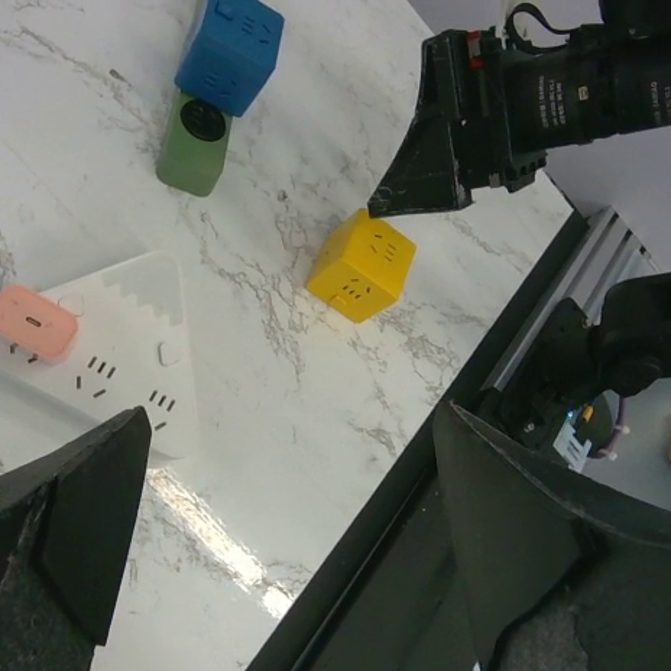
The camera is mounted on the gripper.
Determine whether the small pink plug located at [32, 323] is within 12 centimetres of the end-effector fingertips. Answer yes or no.
no
On which side, left or right, of the fingers is the white plastic power strip located at [136, 349]?
left
In gripper-forward terms, how far away is the white plastic power strip located at [136, 349] from the tips?
14.4 centimetres
